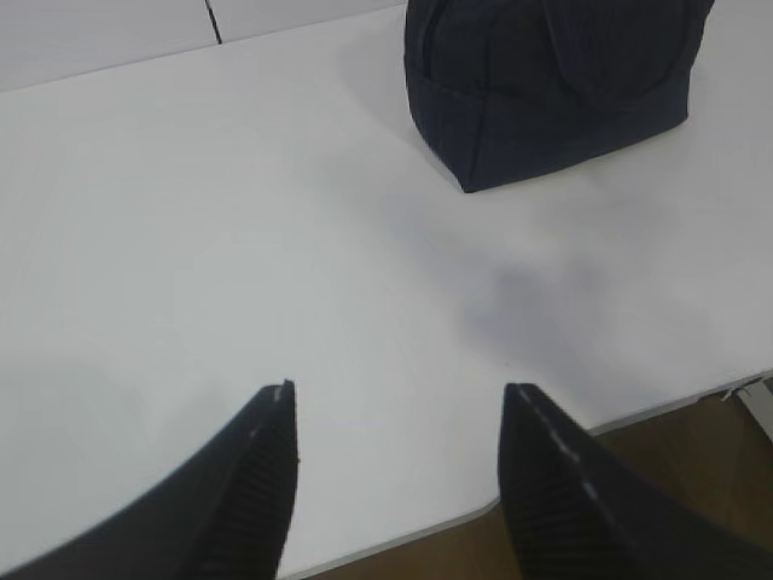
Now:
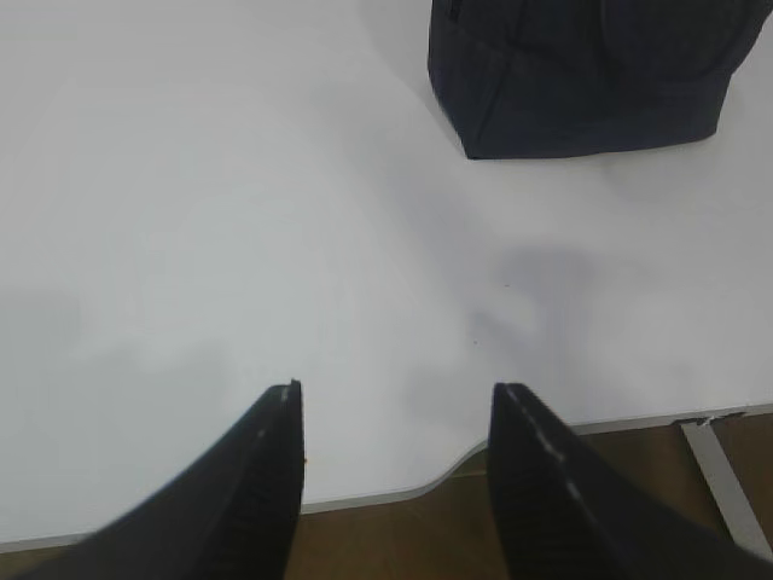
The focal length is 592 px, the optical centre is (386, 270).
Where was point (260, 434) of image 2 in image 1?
on the gripper
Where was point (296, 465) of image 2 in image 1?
on the gripper
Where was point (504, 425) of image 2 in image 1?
on the gripper
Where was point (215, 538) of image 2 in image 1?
on the gripper
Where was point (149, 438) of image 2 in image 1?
hidden
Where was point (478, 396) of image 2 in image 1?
hidden
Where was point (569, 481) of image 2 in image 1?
on the gripper
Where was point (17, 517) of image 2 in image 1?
out of view
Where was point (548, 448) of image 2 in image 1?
on the gripper
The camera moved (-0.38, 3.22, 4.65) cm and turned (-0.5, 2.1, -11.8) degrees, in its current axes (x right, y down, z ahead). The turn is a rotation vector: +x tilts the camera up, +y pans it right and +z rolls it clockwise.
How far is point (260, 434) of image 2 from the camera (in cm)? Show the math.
Same point in image 1: it moves with the camera, so can't triangulate
Depth by eye ≈ 9.5 cm
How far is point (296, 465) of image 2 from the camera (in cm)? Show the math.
Same point in image 1: it moves with the camera, so can't triangulate
Depth by eye ≈ 11.1 cm
